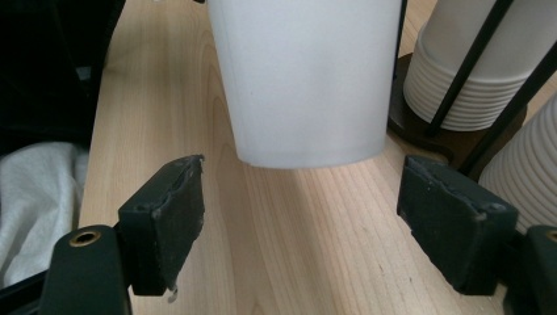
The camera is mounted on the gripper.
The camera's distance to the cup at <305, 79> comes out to seventy-nine millimetres.
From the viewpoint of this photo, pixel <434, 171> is eighty-four millimetres away.
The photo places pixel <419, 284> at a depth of one hundred sixty-eight millimetres.
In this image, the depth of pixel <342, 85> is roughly eighty millimetres.
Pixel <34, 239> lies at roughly two hundred ten millimetres from the camera.
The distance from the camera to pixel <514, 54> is one hundred fifty-four millimetres.
